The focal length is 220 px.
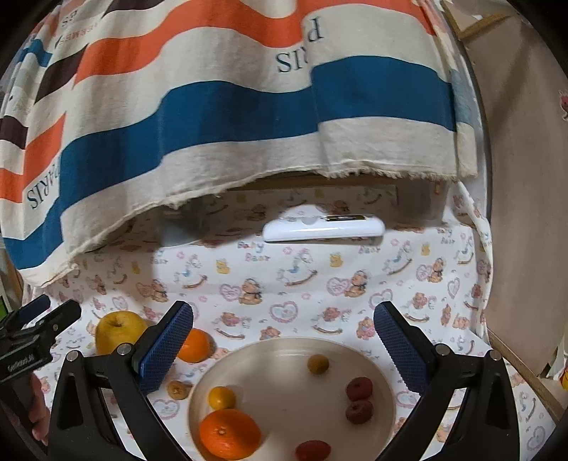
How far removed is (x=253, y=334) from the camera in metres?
0.273

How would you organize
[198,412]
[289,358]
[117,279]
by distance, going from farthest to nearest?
[117,279] → [289,358] → [198,412]

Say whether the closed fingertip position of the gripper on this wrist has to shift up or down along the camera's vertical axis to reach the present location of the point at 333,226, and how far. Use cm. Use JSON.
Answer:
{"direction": "up", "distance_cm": 5.0}

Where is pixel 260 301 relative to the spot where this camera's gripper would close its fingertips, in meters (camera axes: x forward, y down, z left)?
(0.134, 0.041, 0.031)

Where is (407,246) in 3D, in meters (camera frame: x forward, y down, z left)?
(0.247, 0.010, -0.158)

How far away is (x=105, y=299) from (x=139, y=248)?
0.131 m

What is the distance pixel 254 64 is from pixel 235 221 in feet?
0.761

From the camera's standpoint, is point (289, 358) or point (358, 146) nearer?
point (358, 146)

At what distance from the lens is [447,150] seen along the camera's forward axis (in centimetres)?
16.2

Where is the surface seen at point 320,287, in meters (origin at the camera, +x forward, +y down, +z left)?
(0.258, 0.058, -0.044)

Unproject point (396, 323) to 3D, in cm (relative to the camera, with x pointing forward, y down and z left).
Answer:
(8.1, 3.7, -4.9)

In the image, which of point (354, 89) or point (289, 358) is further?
point (289, 358)

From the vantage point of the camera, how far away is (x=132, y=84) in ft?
0.532

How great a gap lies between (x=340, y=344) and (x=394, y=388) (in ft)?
0.285

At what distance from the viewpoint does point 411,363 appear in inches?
2.45

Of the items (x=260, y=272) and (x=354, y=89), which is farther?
(x=260, y=272)

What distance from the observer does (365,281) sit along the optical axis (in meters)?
0.257

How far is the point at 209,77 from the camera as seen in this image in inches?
6.12

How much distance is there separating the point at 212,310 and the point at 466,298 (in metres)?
0.394

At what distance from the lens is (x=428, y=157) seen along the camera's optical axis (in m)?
0.162

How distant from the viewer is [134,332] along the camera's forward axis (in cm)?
20.4

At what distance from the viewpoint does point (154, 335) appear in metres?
0.071

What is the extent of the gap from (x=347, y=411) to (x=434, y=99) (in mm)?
308

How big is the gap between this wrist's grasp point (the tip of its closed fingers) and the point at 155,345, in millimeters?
81

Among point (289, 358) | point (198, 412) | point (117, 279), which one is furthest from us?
point (117, 279)

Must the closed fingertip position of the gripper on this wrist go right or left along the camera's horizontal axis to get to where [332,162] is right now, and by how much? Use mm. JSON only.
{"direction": "right", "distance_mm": 45}

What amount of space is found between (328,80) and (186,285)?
285 mm
